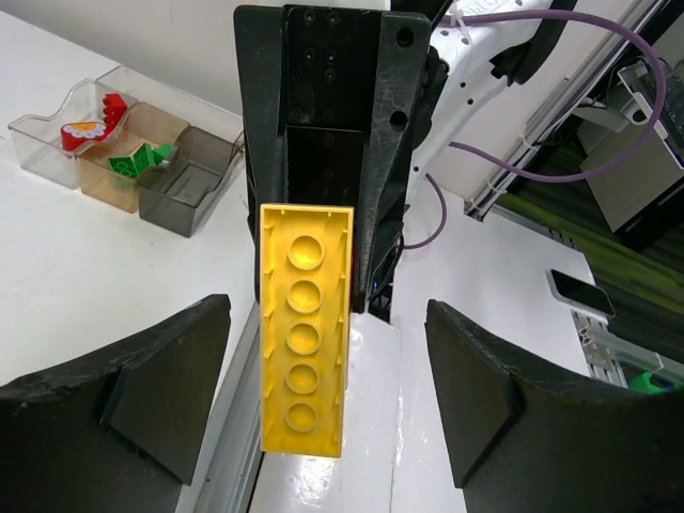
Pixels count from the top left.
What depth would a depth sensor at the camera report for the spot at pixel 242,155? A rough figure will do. 691 mm
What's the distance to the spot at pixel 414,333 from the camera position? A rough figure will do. 623 mm
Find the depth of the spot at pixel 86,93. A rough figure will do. 611 mm
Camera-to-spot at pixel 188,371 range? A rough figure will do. 112 mm
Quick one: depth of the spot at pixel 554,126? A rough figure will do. 738 mm
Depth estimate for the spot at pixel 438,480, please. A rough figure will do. 493 mm
